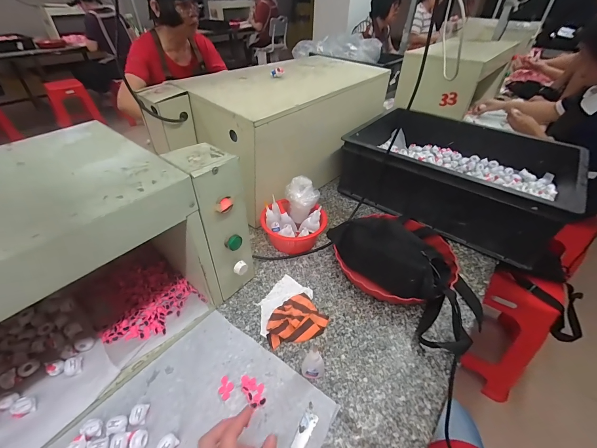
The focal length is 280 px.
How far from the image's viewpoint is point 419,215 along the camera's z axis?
758 millimetres

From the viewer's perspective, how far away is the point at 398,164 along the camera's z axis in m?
0.71

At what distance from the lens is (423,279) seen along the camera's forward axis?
52.1 cm

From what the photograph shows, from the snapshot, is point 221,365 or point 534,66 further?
point 534,66

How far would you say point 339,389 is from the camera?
1.454 feet

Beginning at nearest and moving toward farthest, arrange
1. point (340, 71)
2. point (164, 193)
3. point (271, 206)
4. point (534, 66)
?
point (164, 193) → point (271, 206) → point (340, 71) → point (534, 66)

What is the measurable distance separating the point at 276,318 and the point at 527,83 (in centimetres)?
211.1

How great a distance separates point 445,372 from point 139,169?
558mm

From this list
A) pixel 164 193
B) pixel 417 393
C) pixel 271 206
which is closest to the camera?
pixel 164 193

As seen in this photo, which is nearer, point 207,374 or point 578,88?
point 207,374

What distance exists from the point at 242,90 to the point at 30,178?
44.4 centimetres

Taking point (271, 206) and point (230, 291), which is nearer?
point (230, 291)

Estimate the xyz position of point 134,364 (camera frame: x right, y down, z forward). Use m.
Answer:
(-0.262, 0.224, 0.445)

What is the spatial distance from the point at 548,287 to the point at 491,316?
536mm

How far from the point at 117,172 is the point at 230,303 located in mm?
311

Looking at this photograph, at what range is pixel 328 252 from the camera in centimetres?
67.4

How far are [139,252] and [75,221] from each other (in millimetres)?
294

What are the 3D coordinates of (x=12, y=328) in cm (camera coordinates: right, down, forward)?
(-47.8, 17.5, 46.2)

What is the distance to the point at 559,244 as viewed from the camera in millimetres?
1225

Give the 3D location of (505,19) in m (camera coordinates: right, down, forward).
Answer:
(1.015, -1.006, 1.420)

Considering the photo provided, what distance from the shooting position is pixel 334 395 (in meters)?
0.44

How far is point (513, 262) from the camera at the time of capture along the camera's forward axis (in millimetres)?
646

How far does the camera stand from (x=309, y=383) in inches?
17.62
